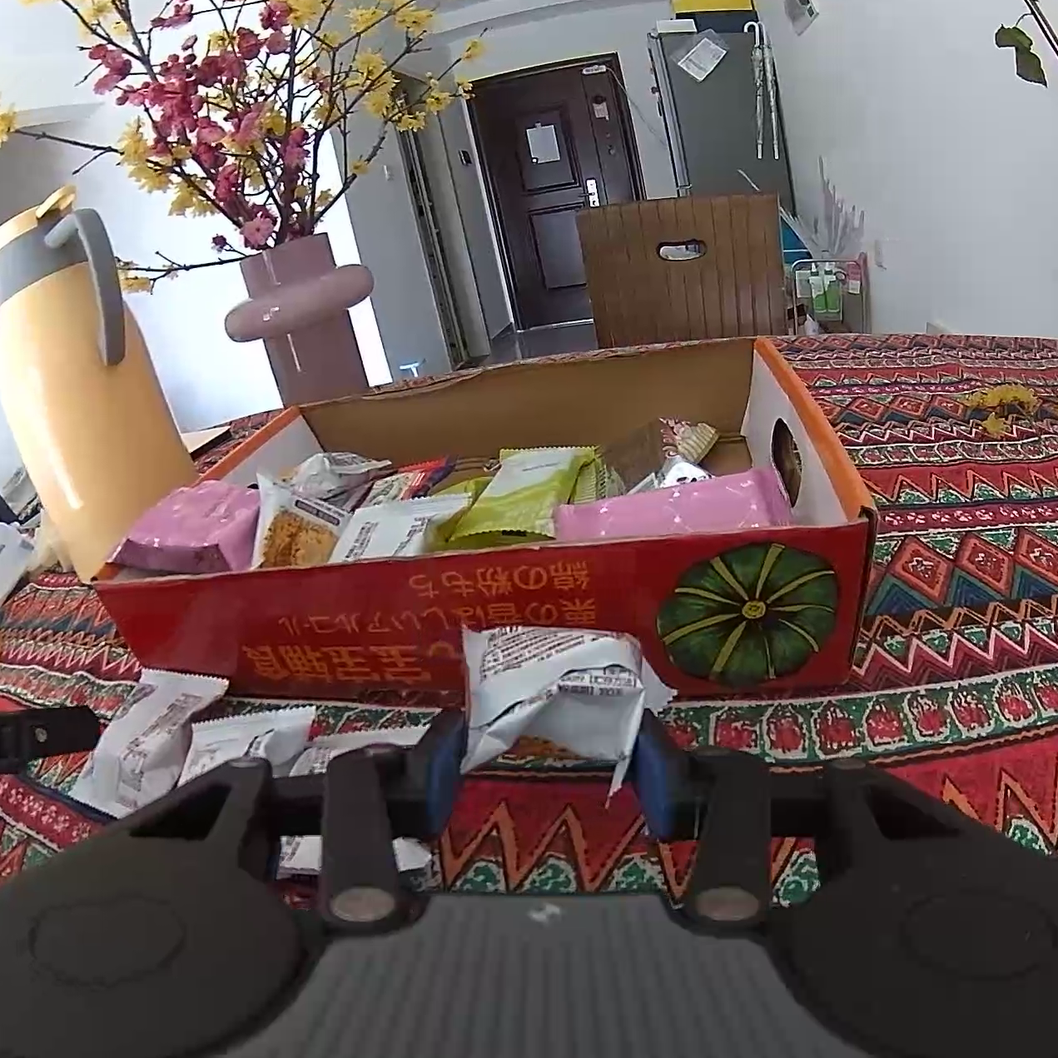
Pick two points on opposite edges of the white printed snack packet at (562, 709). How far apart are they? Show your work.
Physical span ≈ 3.8 cm
Edges: (468, 702), (641, 715)
Span in the image = √((641 - 468)² + (715 - 702)²) = 173 px
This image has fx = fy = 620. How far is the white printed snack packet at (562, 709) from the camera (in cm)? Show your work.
Depth = focal length × physical span / span in the image = 620 × 3.8 / 173 = 13.6 cm
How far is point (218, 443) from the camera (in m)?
0.69
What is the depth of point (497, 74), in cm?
339.3
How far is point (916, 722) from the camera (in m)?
0.18
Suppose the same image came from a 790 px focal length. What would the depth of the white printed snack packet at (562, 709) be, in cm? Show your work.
Depth = focal length × physical span / span in the image = 790 × 3.8 / 173 = 17.4 cm
